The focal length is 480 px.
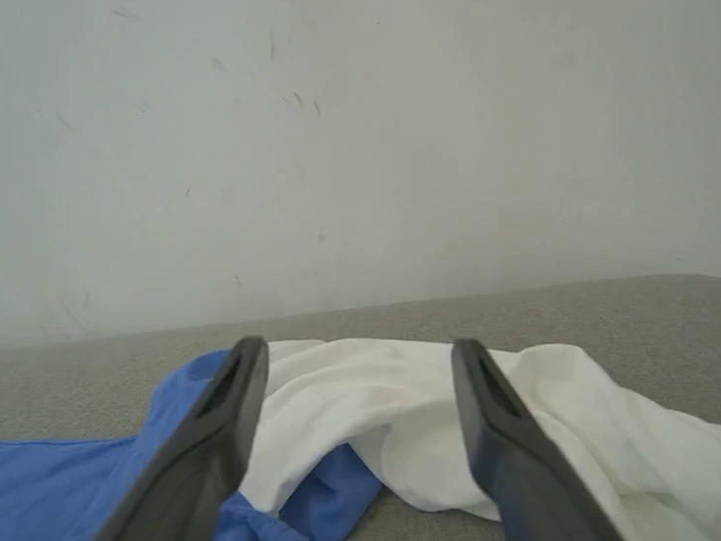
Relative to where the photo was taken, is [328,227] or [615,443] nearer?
[615,443]

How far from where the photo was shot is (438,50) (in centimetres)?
49.2

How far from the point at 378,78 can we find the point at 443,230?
18.5 cm

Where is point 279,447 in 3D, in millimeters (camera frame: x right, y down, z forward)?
(-46, 100, 270)

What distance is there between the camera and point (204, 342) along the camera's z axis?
47.3cm

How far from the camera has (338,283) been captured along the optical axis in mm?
621

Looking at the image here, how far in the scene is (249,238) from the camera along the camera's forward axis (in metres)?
0.604

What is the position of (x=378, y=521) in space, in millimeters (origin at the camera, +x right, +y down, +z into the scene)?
(9, 137, 257)

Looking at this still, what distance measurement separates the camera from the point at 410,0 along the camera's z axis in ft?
1.556

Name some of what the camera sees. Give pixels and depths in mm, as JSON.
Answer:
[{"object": "pale wall", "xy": [364, 115], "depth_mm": 526}, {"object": "white cloth", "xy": [618, 428], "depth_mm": 226}]

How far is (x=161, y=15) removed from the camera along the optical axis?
1.631 feet

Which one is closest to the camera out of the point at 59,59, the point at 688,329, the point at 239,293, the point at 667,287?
the point at 688,329

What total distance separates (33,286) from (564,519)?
0.765 metres

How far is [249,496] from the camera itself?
0.254 meters

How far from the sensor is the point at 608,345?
37.3 cm

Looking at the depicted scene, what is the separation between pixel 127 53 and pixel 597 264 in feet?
1.903

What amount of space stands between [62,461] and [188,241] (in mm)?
329
